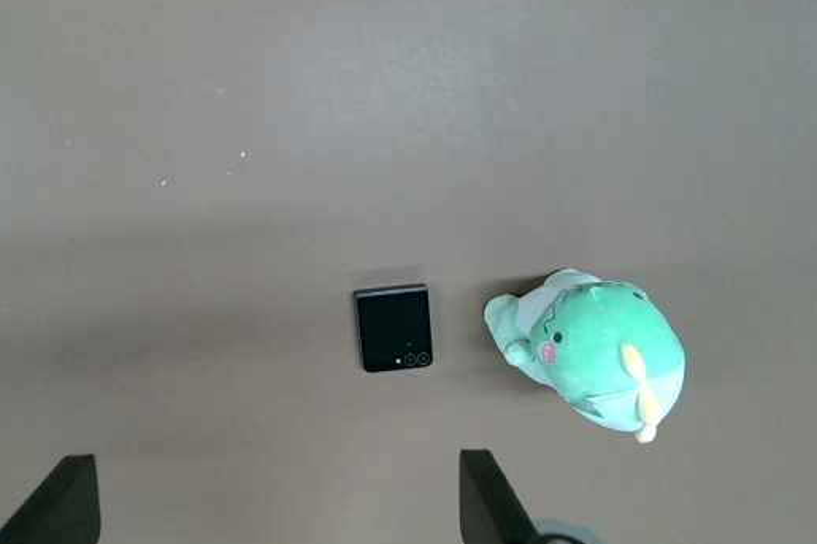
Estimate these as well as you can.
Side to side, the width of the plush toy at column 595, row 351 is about 10 cm.
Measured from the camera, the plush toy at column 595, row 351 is 44 cm away.
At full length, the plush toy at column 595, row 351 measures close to 15 cm.
